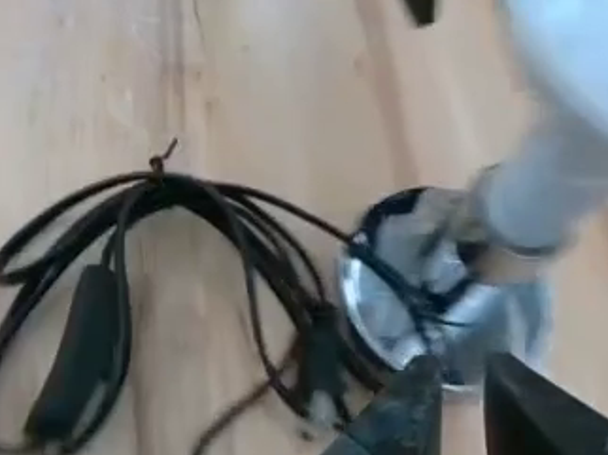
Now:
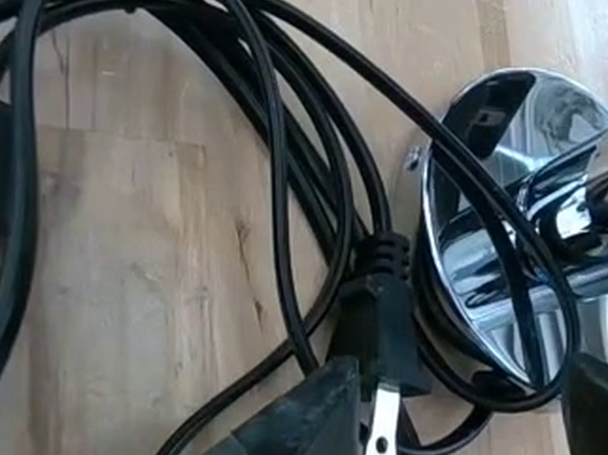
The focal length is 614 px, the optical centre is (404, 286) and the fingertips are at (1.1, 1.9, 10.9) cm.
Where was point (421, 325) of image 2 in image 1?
[356, 355]
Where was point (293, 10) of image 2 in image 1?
[257, 192]
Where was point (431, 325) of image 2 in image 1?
[359, 357]
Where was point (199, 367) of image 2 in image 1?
[221, 395]
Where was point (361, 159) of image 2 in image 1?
[304, 265]
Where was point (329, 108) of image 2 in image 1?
[285, 238]
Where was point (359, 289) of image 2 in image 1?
[313, 339]
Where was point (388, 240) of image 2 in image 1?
[329, 307]
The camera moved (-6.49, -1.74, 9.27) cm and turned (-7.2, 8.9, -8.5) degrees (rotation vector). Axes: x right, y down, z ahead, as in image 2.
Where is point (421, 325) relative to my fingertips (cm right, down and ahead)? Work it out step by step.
Same point in image 1: (356, 355)
Lens distortion: small
Without the rotation = (356, 355) rotated by (7.2, -8.9, 8.5) degrees = (255, 263)
Disparity in x = 255 - 421 = -166 px
Pixels from centre = 255 - 404 = -149 px
Depth = (focal length · move right - pixels from centre · move ahead) / disparity = (614 · (-6.49) - (-149) · 9.27) / (-166) = (-3984.86 - (-1381.23)) / (-166) = -2603.63 / (-166) = 15.7 cm
Right of the camera = (x - centre x) · depth / focal length = (421 - 404) · 15.7 / 614 = 0.4 cm
Down from the camera = (y - centre y) · depth / focal length = (325 - 286) · 15.7 / 614 = 1.0 cm
Offset = (right, down, depth) - fingertips = (0.4, 1.0, 15.7) - (1.1, 1.9, 10.9) = (-0.7, -0.9, 4.8) cm
Would closing now pinch that exact spot? no
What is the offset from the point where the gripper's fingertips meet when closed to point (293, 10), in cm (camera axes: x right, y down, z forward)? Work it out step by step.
Same point in image 1: (257, 192)
Lens distortion: small
Without the rotation = (257, 192) rotated by (7.2, -8.9, 8.5) degrees = (168, 74)
Disparity in x = 168 - 293 = -125 px
Pixels from centre = 168 - 404 = -236 px
Depth = (focal length · move right - pixels from centre · move ahead) / disparity = (614 · (-6.49) - (-236) · 9.27) / (-125) = (-3984.86 - (-2187.72)) / (-125) = -1797.14 / (-125) = 14.4 cm
Right of the camera = (x - centre x) · depth / focal length = (293 - 404) · 14.4 / 614 = -2.6 cm
Down from the camera = (y - centre y) · depth / focal length = (10 - 286) · 14.4 / 614 = -6.5 cm
Offset = (right, down, depth) - fingertips = (-2.6, -6.5, 14.4) - (1.1, 1.9, 10.9) = (-3.7, -8.4, 3.5) cm
Would closing now pinch that exact spot? no
